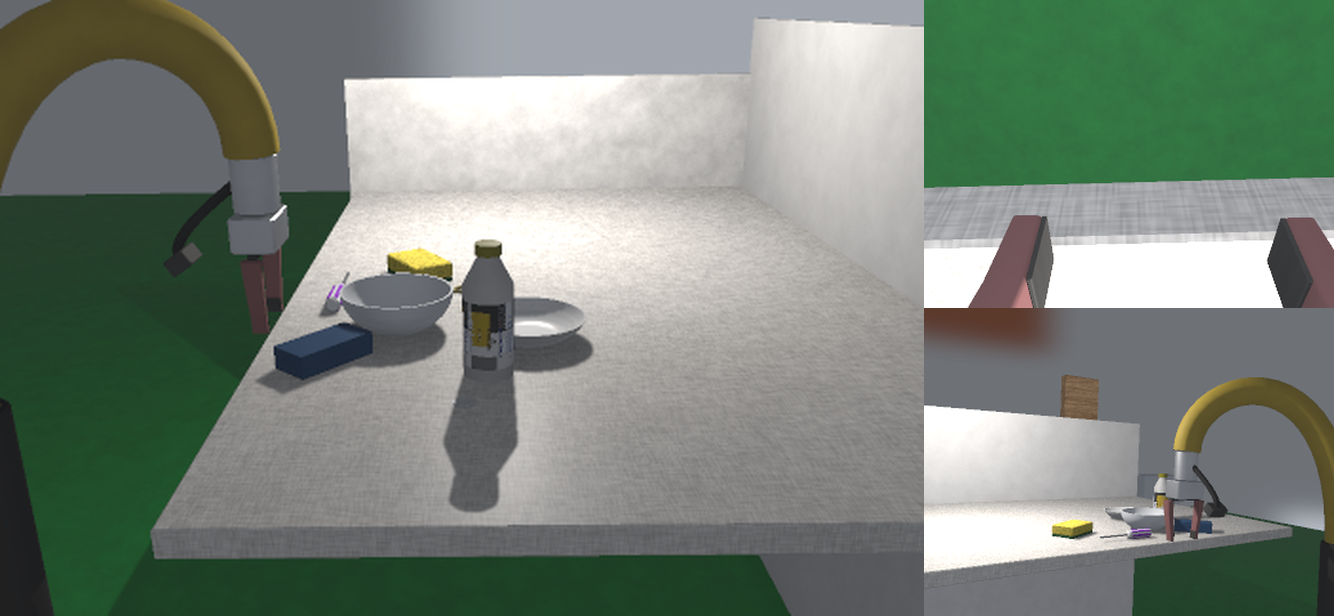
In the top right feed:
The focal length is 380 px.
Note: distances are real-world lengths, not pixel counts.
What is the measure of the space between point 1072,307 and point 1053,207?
0.04 m

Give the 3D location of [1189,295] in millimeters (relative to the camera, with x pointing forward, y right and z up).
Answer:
(146, 23, -53)

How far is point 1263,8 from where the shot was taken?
2.632ft

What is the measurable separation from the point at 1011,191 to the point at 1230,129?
90.5 cm

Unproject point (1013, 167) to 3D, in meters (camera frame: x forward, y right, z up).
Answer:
(1.063, -0.324, -0.038)

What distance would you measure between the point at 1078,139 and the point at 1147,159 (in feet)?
0.65

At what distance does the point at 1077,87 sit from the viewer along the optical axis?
91.3 cm

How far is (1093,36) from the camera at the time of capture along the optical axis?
0.83m

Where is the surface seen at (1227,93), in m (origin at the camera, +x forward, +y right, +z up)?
(0.928, 0.241, 0.149)

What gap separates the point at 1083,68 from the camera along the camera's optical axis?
881mm

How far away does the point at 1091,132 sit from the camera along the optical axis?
993 millimetres

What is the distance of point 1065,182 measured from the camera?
1099mm

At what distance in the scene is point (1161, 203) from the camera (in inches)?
5.51

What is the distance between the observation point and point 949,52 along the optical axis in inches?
33.56

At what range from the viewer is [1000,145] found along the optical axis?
1016 millimetres
